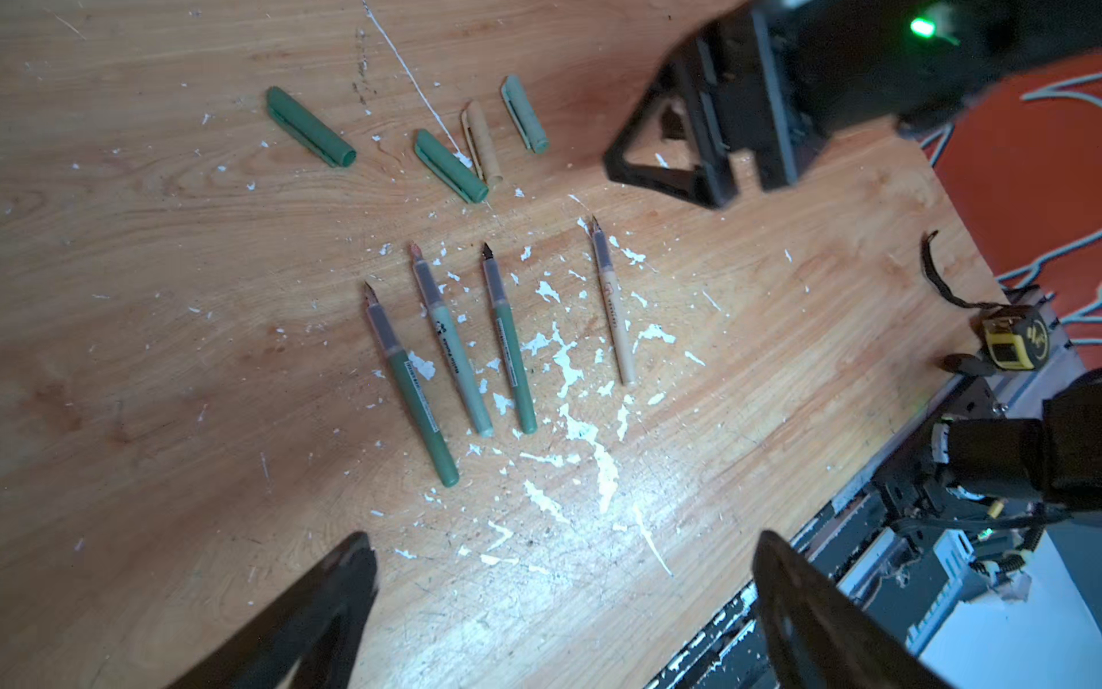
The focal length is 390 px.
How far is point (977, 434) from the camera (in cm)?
33.3
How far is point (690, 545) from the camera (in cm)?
26.8
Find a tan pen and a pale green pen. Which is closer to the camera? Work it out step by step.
Tan pen: at (610, 285), depth: about 28.3 cm
Pale green pen: at (434, 302), depth: about 24.2 cm
Compare the depths: 24.2 < 28.3
Closer to the camera: pale green pen
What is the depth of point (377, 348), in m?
0.234
